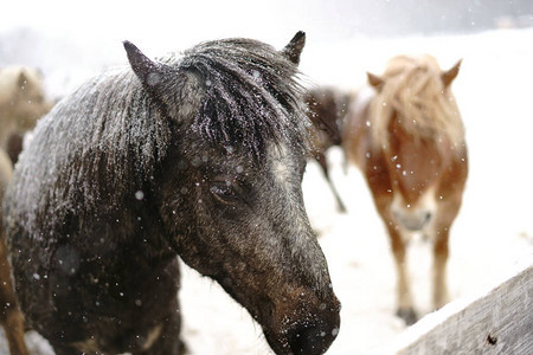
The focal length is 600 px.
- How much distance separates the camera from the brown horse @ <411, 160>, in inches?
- Approximately 139 in
